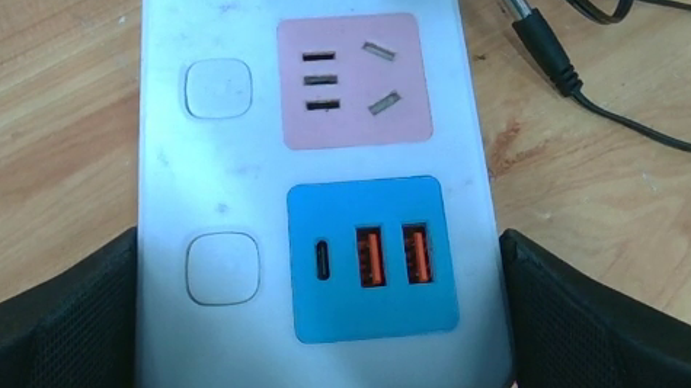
Does a band rising from the image's bottom edge touch the blue USB block @ 365,224 before it touches the pink outlet?
Options: no | yes
Answer: yes
After applying np.flipud to the image, which would appear higher, the white power strip or the pink outlet?
Options: the white power strip | the pink outlet
Answer: the white power strip
